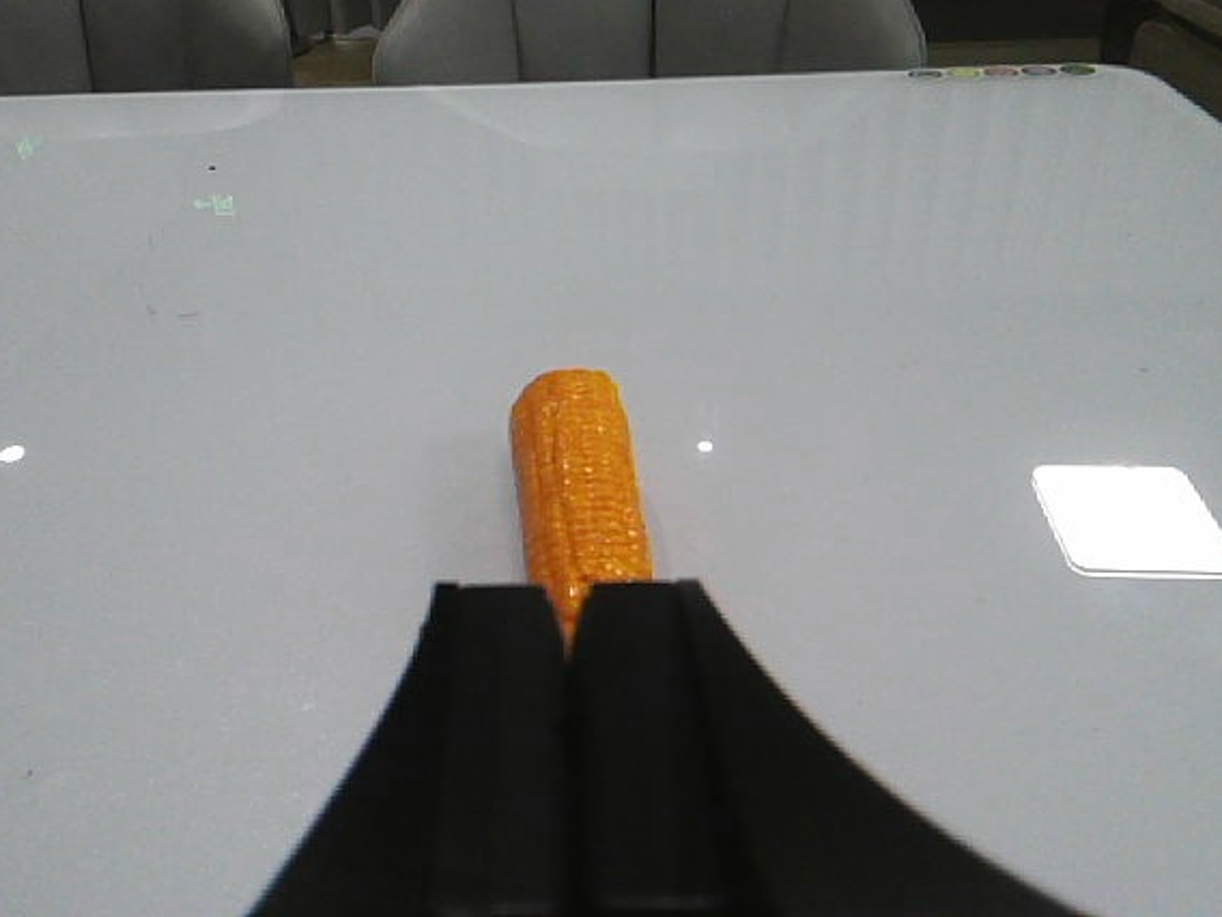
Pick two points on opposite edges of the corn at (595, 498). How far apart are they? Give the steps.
Real span ≈ 3.8 cm
Endpoints: (521, 511), (638, 491)
Span in the image = √((638 − 521)² + (511 − 491)²) = 119 px
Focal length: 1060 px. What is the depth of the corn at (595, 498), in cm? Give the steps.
Distance = focal length × real span / span in the image = 1060 × 3.8 / 119 = 33.8 cm
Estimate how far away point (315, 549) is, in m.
0.379
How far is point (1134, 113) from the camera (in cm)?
72.3
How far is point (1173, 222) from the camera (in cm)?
57.3
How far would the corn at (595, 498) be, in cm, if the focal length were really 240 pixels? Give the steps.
Distance = focal length × real span / span in the image = 240 × 3.8 / 119 = 7.7 cm
